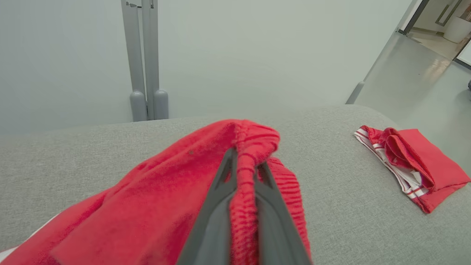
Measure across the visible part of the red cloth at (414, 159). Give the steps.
Real size ≈ 16.5 cm
Edge pixels: (387, 128), (447, 196)
Size in pixels = sqrt((447 - 387)^2 + (196 - 128)^2) = 91 px
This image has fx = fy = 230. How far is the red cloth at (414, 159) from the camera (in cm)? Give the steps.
Depth = focal length * real size / size in pixels = 230 * 16.5 / 91 = 41.7 cm
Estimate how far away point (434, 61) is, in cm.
313.0
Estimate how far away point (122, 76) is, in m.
0.62
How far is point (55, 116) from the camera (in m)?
0.61
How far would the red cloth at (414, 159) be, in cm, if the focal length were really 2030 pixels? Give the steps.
Depth = focal length * real size / size in pixels = 2030 * 16.5 / 91 = 368.1 cm
